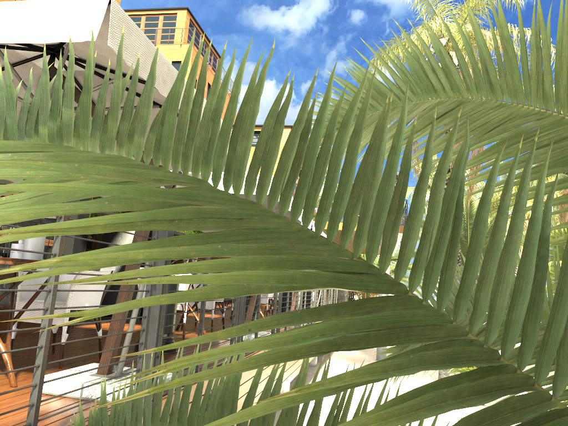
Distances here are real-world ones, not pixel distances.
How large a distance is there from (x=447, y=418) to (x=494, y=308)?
35.9 feet

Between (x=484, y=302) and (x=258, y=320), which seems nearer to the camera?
(x=258, y=320)

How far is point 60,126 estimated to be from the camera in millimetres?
811

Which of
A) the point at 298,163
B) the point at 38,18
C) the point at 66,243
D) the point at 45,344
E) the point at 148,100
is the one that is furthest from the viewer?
the point at 66,243

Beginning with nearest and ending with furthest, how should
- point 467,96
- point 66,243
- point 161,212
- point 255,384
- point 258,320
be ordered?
1. point 258,320
2. point 161,212
3. point 255,384
4. point 467,96
5. point 66,243

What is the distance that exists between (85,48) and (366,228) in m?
3.07

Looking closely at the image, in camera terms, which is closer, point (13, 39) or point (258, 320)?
point (258, 320)

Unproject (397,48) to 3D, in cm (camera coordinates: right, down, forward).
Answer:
(377, -512, 1625)

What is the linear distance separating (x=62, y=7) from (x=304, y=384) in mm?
1896

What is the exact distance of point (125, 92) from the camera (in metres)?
3.87

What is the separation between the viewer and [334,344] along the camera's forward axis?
0.37 m

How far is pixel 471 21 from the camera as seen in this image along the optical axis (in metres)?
1.45

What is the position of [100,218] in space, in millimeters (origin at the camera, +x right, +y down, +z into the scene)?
(-165, 14, 441)

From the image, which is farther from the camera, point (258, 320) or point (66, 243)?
point (66, 243)

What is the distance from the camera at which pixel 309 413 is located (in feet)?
31.0

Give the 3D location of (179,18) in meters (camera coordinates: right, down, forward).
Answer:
(-6.94, -12.28, 32.64)

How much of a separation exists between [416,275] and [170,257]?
10.3 inches

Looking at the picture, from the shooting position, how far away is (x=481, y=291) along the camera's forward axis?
52 centimetres

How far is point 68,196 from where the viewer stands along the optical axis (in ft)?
1.91

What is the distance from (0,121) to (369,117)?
4.07 feet

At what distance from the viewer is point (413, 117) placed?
5.19 feet

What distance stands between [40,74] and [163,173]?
3.76m

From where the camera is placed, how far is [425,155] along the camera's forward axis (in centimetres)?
66
